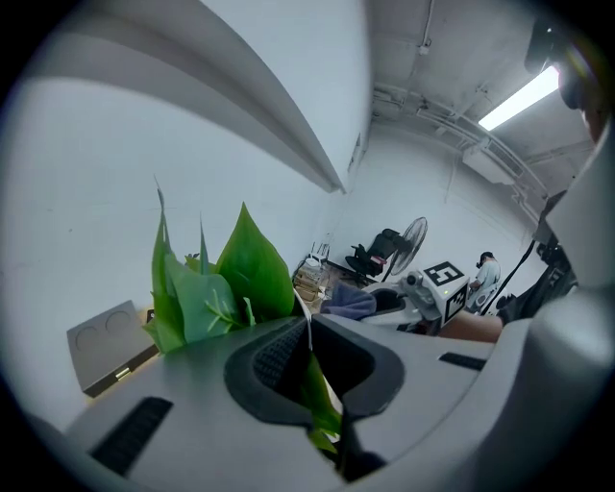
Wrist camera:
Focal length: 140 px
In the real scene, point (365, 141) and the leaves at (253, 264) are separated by 2.92 m, point to point.
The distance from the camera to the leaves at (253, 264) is 0.10 m.
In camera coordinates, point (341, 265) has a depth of 2.73 m.
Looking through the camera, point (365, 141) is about 2.11 m away.
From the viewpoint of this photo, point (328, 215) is 2.33 m away.
